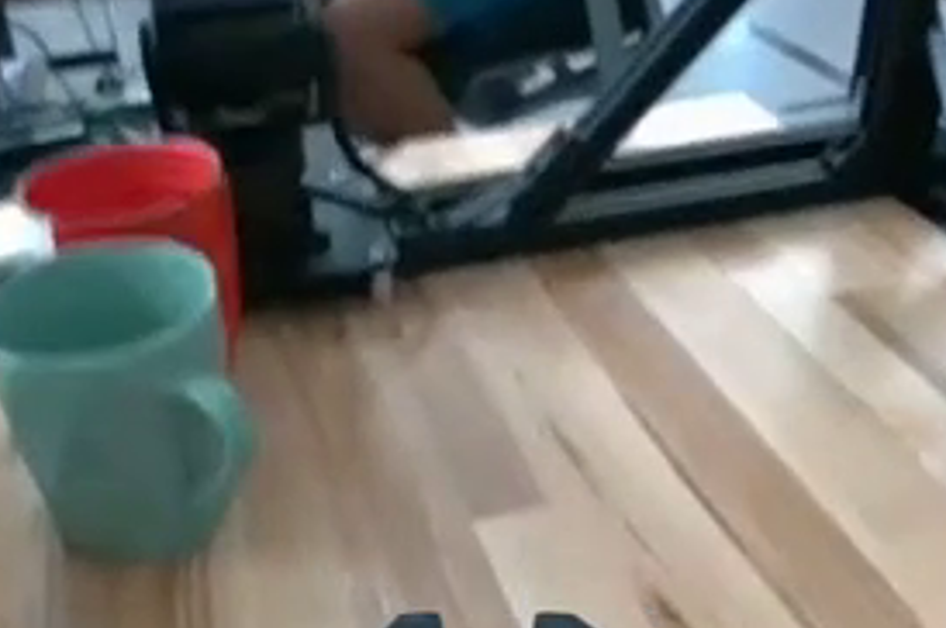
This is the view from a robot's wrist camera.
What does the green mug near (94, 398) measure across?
0.076 meters.
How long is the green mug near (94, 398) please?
0.124 meters.
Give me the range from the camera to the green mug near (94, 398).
0.376 meters.
